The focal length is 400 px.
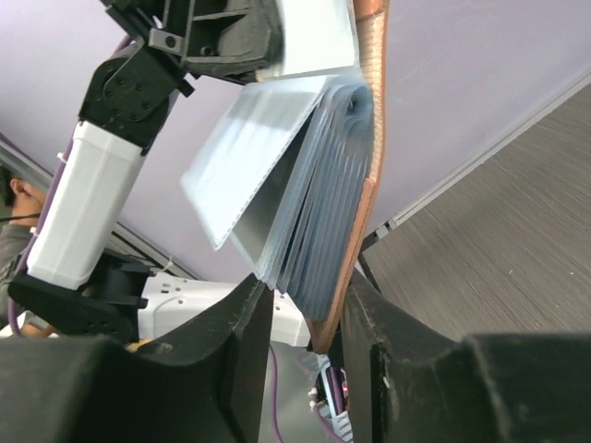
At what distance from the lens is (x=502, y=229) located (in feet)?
1.808

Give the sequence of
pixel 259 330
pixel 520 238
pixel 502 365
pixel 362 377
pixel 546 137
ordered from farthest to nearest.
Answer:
pixel 546 137, pixel 520 238, pixel 259 330, pixel 362 377, pixel 502 365

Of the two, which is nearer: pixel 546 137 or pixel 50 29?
pixel 50 29

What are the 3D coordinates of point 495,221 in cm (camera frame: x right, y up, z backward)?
(29.2, 0.1, -56.9)

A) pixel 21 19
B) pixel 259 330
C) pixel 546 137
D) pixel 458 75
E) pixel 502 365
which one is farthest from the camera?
pixel 458 75

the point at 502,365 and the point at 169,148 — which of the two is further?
the point at 169,148

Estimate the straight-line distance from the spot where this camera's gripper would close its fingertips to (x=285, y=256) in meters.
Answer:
0.026

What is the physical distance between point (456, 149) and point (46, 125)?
2.308ft

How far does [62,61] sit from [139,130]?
14.77 inches

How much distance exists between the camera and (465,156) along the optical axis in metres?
0.760

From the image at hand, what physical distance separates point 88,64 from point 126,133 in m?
0.357

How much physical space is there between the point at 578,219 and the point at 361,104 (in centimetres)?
49.3

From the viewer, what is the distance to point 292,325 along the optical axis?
45.7cm

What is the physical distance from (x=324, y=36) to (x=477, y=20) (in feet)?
2.068

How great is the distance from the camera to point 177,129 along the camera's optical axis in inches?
26.02

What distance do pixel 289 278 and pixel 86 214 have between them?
291mm

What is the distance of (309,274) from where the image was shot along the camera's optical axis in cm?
12.7

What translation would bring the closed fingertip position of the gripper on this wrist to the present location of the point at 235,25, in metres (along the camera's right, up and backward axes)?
(-0.032, 0.113, -0.043)

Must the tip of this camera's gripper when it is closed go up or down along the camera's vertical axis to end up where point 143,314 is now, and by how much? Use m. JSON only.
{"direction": "down", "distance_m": 0.078}

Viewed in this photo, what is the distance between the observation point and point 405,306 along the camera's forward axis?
22.85 inches

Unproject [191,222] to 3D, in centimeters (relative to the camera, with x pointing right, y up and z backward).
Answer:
(-19.2, -0.3, -75.4)

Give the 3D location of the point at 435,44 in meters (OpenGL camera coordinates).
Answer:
(0.231, 0.290, -0.647)

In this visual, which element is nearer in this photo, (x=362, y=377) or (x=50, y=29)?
(x=362, y=377)

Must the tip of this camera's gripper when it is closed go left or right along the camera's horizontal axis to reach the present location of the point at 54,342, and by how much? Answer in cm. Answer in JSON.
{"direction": "left", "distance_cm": 2.4}

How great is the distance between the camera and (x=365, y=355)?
0.079m

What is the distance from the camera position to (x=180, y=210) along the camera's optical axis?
0.739 m

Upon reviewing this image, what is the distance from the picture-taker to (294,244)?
12.4cm
